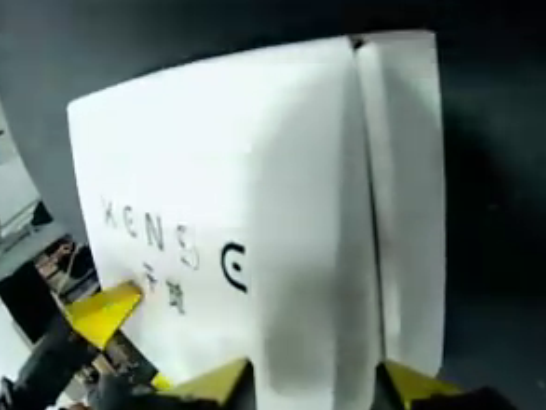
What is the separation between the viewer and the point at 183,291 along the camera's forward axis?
0.151m

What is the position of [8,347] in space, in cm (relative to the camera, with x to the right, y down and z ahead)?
(-223.2, 115.1, 254.6)

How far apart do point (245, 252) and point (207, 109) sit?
0.045 metres

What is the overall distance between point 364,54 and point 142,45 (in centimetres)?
15.6

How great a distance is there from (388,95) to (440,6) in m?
0.038

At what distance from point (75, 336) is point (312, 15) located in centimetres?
16.9

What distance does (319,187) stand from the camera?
96 millimetres

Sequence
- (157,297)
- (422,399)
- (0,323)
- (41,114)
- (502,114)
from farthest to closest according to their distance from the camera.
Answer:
(0,323) → (41,114) → (157,297) → (502,114) → (422,399)

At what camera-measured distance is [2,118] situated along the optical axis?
6.910 feet

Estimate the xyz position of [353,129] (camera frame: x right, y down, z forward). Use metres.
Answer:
(0.018, -0.018, 0.088)

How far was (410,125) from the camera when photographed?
3.79 inches

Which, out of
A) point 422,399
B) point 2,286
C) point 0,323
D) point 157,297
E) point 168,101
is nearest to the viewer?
point 422,399

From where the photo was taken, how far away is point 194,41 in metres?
0.167

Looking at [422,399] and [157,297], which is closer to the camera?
[422,399]

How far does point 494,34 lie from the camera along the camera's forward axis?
0.087 m

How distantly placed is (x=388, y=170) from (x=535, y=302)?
0.082 meters

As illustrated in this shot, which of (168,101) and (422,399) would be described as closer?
(422,399)

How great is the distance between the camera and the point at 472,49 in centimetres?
9.4

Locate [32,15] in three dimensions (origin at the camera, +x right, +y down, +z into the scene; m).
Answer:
(-0.239, -0.184, 0.297)

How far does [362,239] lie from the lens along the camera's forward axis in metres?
0.098

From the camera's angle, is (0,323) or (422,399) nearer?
(422,399)

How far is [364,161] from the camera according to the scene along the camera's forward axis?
0.092m

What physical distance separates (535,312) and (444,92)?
8.6 cm
